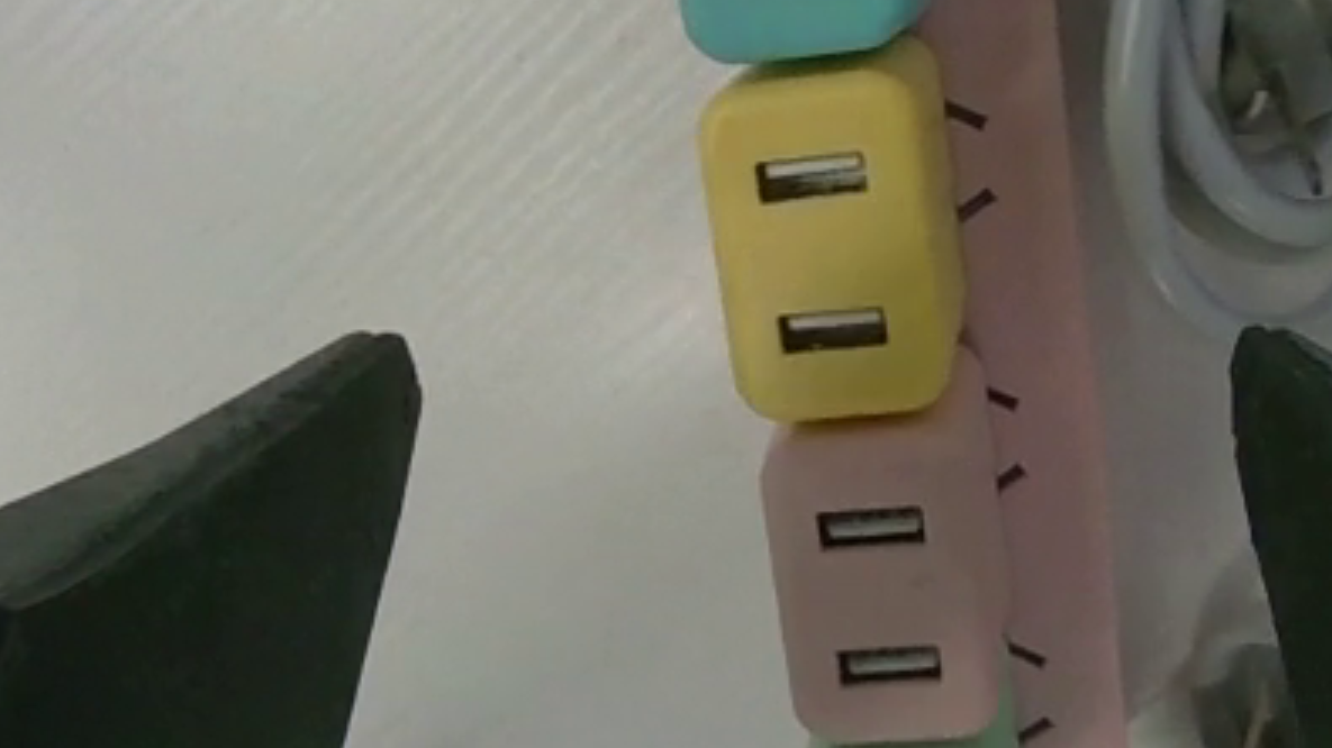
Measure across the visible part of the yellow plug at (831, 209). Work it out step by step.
Actual size ≈ 4.1 cm
Edges: (814, 66), (858, 417)
Size in the image = √((858 - 814)² + (417 - 66)²) = 354 px
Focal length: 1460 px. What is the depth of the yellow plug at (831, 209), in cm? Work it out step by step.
Depth = focal length × actual size / size in the image = 1460 × 4.1 / 354 = 16.9 cm
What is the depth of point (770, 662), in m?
0.257
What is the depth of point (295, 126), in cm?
24.6
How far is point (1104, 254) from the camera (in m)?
0.234
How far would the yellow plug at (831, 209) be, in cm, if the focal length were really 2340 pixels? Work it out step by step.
Depth = focal length × actual size / size in the image = 2340 × 4.1 / 354 = 27.1 cm
